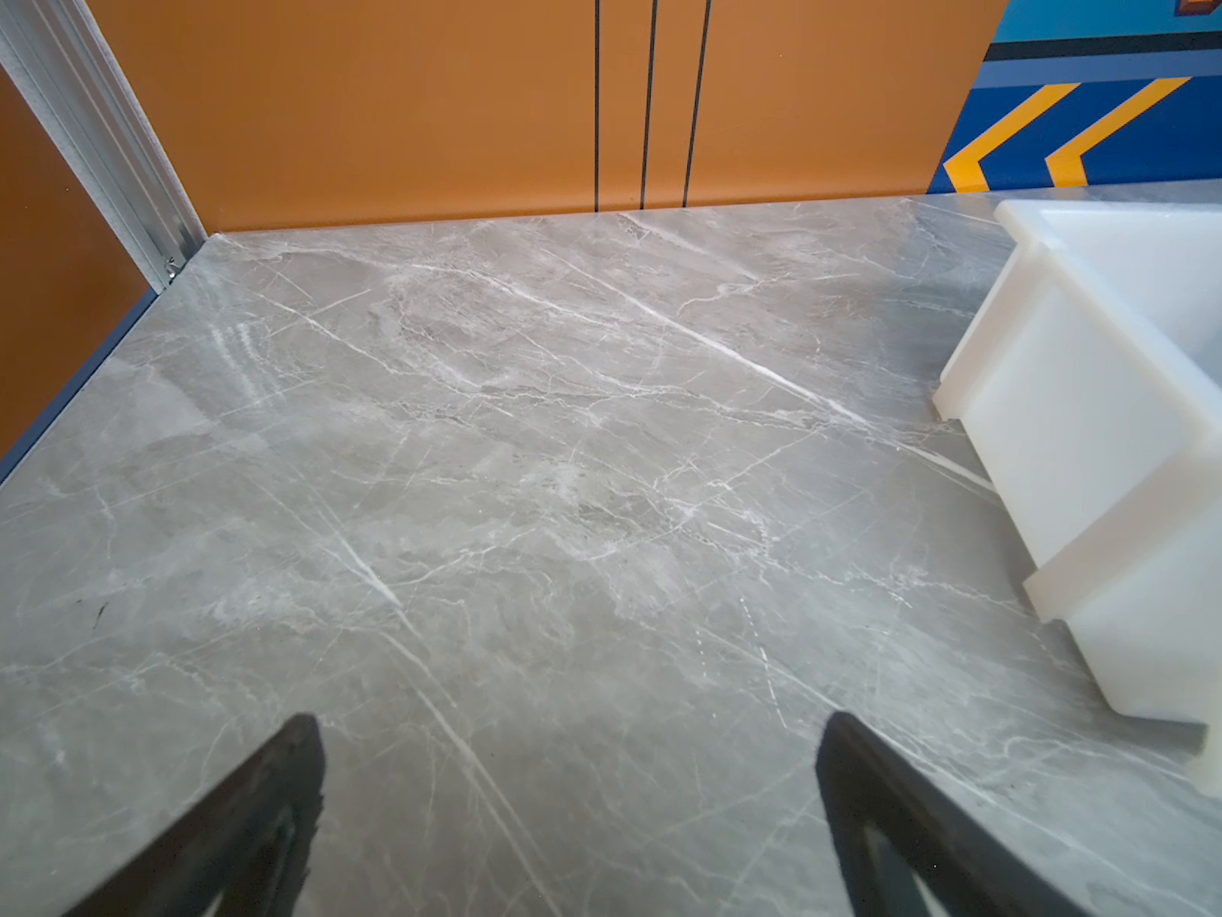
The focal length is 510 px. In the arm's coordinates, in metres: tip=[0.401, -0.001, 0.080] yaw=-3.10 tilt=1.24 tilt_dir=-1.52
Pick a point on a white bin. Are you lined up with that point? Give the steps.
White bin: at (1134, 387)
Going straight down, the gripper lands at: (580, 828)
Offset right in the image: about 0.160 m
Offset up in the image: about 0.082 m
Image right, in the arm's axes = (cos(yaw), sin(yaw)) = (cos(-3.10), sin(-3.10)) = (-0.999, -0.042)
Image up, in the arm's axes = (-sin(yaw), cos(yaw)) = (0.042, -0.999)
Move = offset right * image right + offset up * image up = 0.160 * (-0.999, -0.042) + 0.082 * (0.042, -0.999) = (-0.156, -0.089) m
Goal = tip + move = (0.401, -0.001) + (-0.156, -0.089) = (0.245, -0.090) m
Distance to move = sqrt((-0.156)^2 + (-0.089)^2) = 0.180 m
Lined up (within 0.02 m)? 0.180 >= 0.02, so no
